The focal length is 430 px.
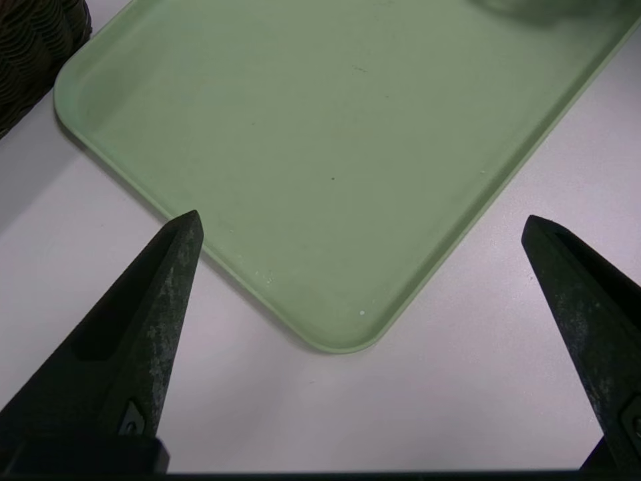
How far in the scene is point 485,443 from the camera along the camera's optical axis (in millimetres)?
253

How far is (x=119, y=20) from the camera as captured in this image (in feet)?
0.966

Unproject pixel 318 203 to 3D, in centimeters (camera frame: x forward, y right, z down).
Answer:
(27.8, -0.1, -2.4)

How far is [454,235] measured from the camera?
0.892 feet

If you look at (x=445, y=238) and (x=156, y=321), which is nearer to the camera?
(x=156, y=321)

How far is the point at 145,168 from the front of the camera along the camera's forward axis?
28.4cm

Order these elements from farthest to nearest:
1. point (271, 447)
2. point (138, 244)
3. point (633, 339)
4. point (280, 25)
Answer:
1. point (280, 25)
2. point (138, 244)
3. point (271, 447)
4. point (633, 339)

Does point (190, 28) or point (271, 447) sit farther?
point (190, 28)

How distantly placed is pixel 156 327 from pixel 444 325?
211mm

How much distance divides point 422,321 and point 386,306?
2.4cm

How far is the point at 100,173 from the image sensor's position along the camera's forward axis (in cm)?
28.7

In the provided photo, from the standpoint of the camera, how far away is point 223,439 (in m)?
0.255

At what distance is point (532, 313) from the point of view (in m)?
0.265

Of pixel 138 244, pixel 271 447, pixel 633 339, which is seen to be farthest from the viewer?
pixel 138 244

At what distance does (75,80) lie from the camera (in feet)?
0.953

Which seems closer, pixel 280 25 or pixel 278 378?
pixel 278 378

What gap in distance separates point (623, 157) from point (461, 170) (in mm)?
111

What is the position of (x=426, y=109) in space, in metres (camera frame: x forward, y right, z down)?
(0.287, 0.071, -0.087)

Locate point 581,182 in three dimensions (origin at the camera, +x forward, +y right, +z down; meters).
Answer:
(0.279, 0.172, -0.038)

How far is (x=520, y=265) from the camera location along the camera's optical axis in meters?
0.270

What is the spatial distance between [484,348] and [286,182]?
16.2cm

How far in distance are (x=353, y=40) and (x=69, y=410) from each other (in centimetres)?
29.0

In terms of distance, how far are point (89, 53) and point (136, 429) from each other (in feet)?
0.960
